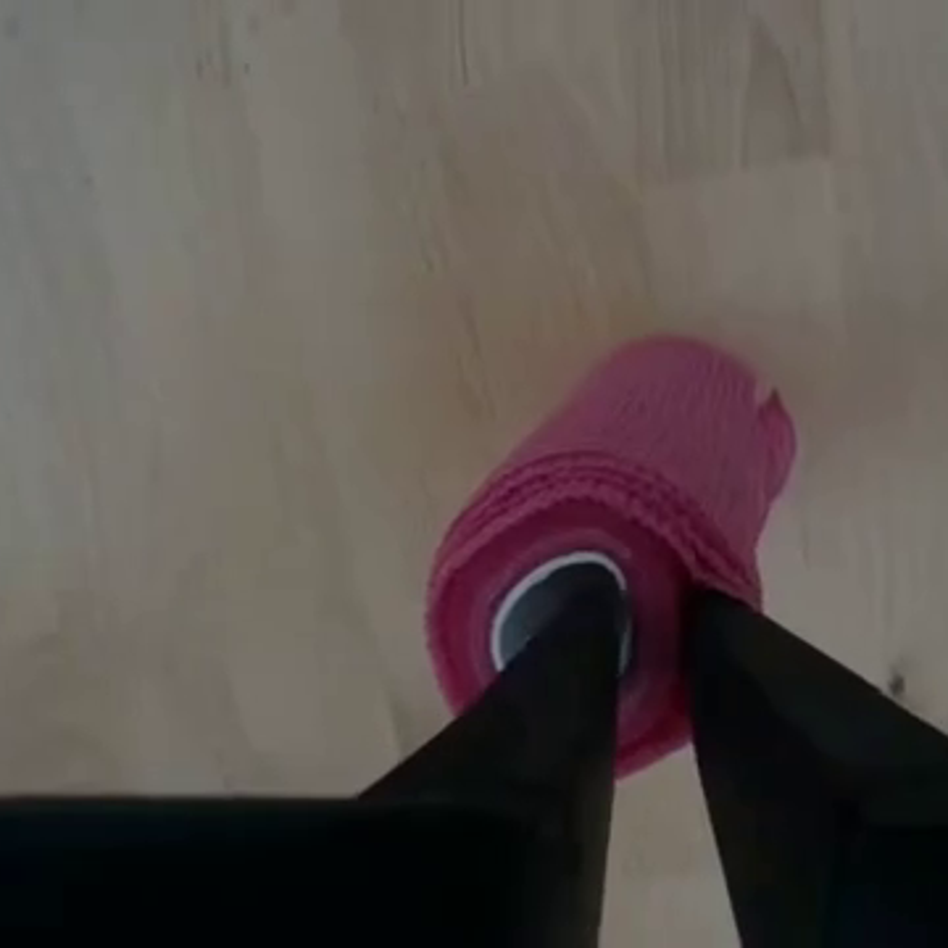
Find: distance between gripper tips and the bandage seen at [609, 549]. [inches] 0.5in
